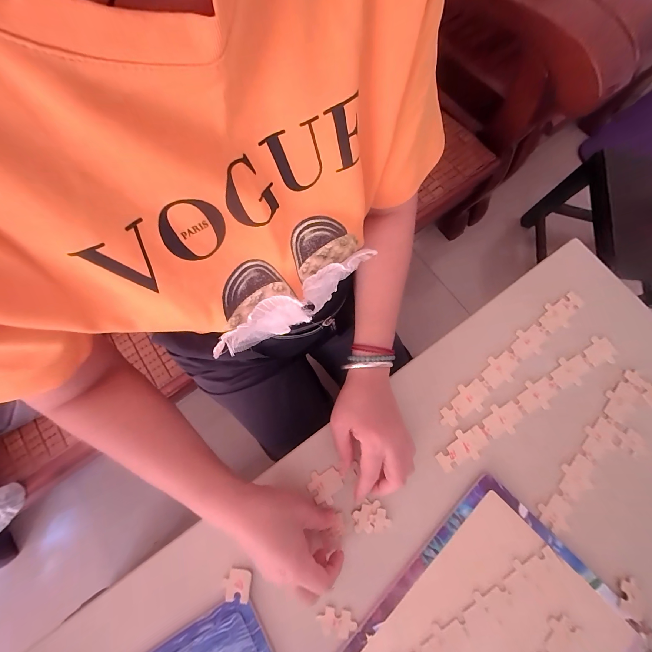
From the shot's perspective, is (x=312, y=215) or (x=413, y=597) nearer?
(x=312, y=215)

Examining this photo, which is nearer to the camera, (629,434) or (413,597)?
(413,597)

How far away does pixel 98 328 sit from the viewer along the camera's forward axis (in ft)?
0.67

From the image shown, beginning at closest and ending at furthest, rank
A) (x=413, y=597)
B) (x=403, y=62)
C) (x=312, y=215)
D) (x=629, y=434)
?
(x=403, y=62)
(x=312, y=215)
(x=413, y=597)
(x=629, y=434)

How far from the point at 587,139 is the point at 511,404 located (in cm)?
126.5

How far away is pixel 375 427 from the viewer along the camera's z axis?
292 millimetres

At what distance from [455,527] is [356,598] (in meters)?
0.13

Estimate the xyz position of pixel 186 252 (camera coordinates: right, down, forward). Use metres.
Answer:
(-0.093, -0.049, 0.192)

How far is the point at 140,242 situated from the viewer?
6.64 inches

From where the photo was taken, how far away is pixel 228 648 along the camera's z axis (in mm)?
291

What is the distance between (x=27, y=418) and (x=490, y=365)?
2.454 feet

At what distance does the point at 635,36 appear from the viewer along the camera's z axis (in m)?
0.47

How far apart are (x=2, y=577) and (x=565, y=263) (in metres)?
1.43

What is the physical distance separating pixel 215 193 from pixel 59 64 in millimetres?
78

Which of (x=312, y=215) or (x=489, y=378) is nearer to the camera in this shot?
(x=312, y=215)

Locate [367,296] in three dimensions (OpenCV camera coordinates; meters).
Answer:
(0.049, -0.035, 0.338)

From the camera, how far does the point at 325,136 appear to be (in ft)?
0.63

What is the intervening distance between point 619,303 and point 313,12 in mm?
483

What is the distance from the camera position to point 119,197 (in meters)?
0.15

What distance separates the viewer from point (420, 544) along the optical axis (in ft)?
1.03

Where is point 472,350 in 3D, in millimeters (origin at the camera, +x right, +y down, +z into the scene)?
(191, 32, 374)

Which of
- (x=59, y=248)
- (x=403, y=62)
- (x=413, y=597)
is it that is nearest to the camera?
(x=59, y=248)

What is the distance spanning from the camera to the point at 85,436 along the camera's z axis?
271 mm
